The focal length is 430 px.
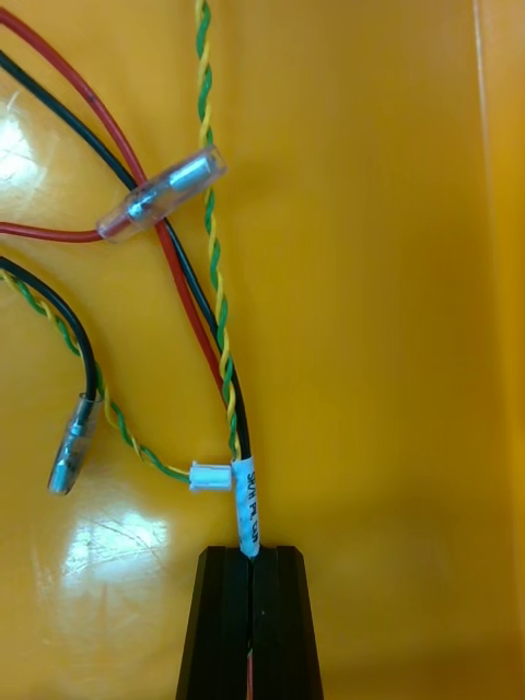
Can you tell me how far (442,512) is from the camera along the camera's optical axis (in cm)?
9.6

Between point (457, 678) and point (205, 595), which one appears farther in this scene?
point (457, 678)

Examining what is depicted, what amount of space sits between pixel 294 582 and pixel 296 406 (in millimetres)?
36

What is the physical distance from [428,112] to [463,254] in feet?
0.083

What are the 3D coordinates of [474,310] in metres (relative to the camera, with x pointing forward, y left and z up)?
(0.082, -0.042, 0.008)

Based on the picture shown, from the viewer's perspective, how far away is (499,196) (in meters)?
0.075

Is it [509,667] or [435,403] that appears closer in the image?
[435,403]

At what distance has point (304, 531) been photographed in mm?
98

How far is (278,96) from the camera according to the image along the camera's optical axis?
0.235ft

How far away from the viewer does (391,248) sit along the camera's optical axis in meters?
0.079

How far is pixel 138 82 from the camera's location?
0.234 feet

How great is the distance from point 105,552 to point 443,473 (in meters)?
0.079

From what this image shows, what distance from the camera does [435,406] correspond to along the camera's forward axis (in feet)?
0.290

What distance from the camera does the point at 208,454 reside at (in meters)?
0.092

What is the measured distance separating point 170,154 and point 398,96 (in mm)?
40

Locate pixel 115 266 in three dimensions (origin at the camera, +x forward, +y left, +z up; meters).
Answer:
(0.080, 0.026, 0.016)

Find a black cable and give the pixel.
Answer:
(249,503)
